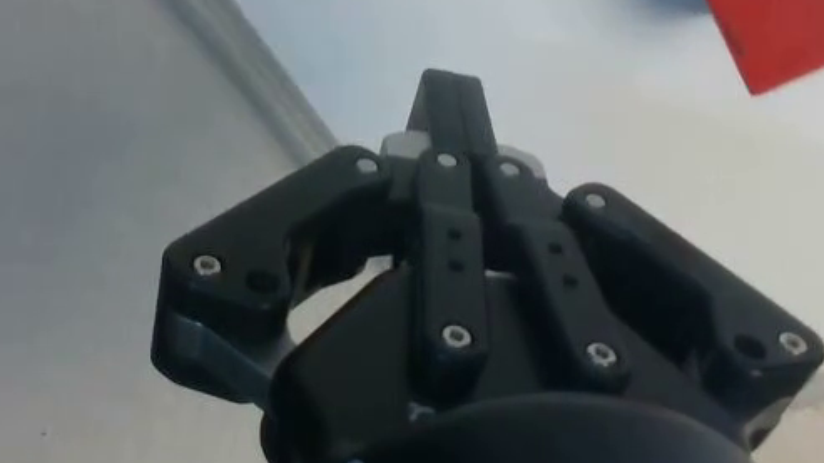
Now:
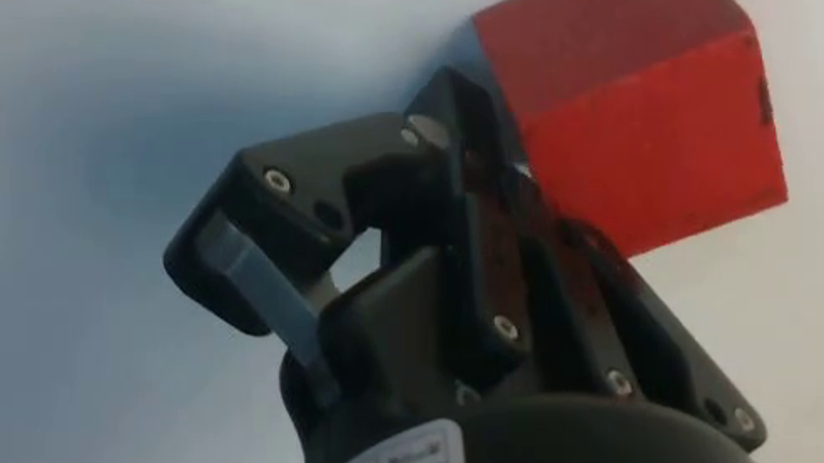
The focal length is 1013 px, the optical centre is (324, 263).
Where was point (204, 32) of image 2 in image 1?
out of view
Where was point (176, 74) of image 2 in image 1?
out of view
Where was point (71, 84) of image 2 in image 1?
out of view
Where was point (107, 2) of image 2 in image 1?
out of view
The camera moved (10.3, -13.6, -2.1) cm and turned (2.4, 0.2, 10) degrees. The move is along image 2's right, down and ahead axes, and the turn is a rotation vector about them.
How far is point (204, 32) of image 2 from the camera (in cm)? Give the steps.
Same point in image 1: out of view, so can't triangulate
Depth ≈ 24.7 cm
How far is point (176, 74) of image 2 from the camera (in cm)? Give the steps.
Same point in image 1: out of view, so can't triangulate
Depth ≈ 25.4 cm
